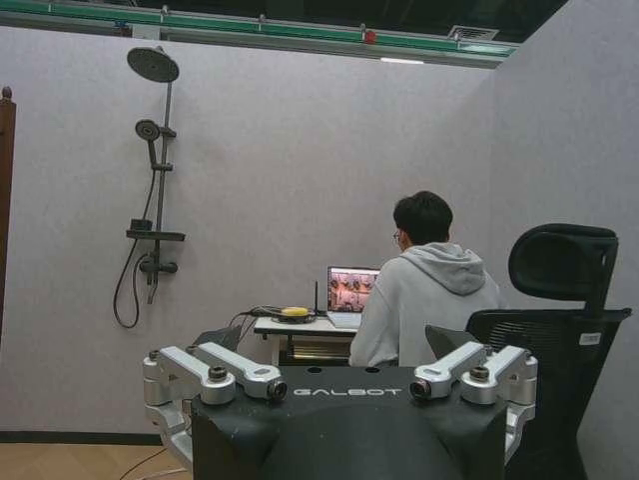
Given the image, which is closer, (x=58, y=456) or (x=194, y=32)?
(x=58, y=456)

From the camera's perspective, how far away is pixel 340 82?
2094 millimetres

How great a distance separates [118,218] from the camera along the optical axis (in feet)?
6.613

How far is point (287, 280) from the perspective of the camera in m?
2.045

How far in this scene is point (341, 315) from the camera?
1794mm

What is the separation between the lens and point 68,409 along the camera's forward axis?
1.967m

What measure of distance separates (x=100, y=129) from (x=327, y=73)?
123.1 cm

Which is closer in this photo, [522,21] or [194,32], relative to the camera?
[194,32]

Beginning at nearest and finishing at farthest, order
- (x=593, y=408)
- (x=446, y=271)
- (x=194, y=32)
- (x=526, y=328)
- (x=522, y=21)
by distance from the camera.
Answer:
(x=526, y=328), (x=446, y=271), (x=593, y=408), (x=194, y=32), (x=522, y=21)

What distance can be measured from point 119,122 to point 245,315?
1.212m

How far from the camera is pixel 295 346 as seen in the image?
1.610 m

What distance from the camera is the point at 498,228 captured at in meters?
2.007

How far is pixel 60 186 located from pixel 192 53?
3.201ft

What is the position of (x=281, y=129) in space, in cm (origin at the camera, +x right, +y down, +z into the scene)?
(-18.6, -59.8, 207.1)

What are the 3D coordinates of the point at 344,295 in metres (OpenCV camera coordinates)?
(0.136, 0.250, 1.865)

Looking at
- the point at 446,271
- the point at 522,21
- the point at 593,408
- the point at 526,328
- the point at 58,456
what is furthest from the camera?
the point at 522,21

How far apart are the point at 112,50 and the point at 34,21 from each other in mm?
2277

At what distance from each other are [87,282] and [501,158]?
2221 millimetres

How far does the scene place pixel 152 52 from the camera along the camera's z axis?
1.610m

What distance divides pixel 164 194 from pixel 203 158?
0.904ft

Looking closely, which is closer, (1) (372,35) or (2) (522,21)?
(1) (372,35)

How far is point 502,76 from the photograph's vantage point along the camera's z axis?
6.705ft

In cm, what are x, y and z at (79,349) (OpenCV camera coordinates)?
(-120.8, 54.4, 198.3)
